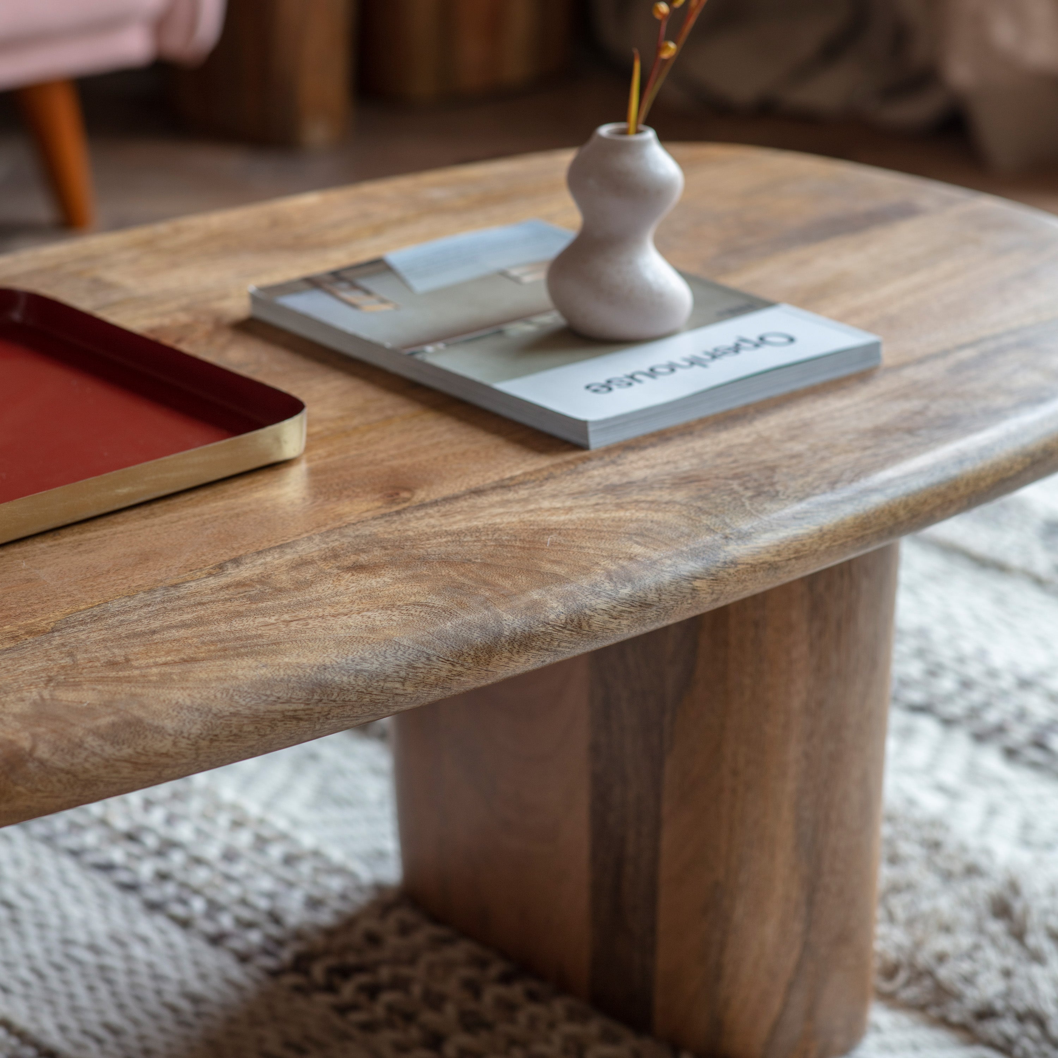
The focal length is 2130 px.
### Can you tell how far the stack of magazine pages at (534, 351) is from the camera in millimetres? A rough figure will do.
Around 1174 mm

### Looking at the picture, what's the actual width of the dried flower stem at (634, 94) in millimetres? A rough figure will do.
Around 5 mm

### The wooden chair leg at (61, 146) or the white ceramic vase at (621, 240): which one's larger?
The wooden chair leg

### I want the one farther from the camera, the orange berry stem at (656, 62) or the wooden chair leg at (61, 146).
The wooden chair leg

